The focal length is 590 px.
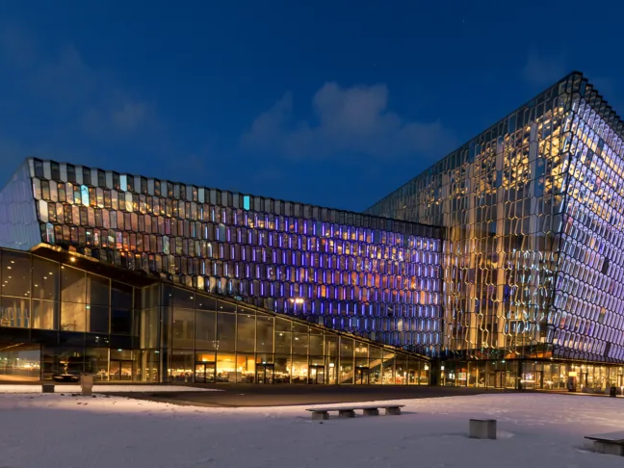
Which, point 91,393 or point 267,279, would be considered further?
point 267,279

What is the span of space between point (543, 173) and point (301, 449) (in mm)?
47435

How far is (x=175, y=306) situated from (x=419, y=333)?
1014 inches

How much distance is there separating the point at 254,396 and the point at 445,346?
34.8 meters

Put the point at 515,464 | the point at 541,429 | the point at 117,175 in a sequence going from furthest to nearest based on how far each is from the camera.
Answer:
the point at 117,175
the point at 541,429
the point at 515,464

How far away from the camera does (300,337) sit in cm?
5631

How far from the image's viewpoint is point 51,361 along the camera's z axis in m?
49.4

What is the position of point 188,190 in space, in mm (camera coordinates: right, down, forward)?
(-10849, -3850, 52495)

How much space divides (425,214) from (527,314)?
18.7 m

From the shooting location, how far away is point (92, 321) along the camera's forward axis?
51180 mm

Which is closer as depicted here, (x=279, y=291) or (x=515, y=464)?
(x=515, y=464)

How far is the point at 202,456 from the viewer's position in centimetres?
1184

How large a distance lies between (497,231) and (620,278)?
17587mm

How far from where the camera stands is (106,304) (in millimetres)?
51888

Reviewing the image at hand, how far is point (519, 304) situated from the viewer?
5594cm

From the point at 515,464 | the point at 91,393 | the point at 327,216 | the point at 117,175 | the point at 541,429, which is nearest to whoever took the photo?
the point at 515,464

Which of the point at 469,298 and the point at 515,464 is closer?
the point at 515,464

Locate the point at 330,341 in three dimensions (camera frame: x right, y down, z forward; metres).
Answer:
(1.89, 10.58, 57.73)

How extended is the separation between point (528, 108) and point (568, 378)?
91.0ft

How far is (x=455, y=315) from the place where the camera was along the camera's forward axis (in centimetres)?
6230

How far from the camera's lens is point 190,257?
51432mm

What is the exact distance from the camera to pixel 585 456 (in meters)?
12.4

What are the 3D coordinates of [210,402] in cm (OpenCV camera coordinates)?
(-452, 753, 2654)
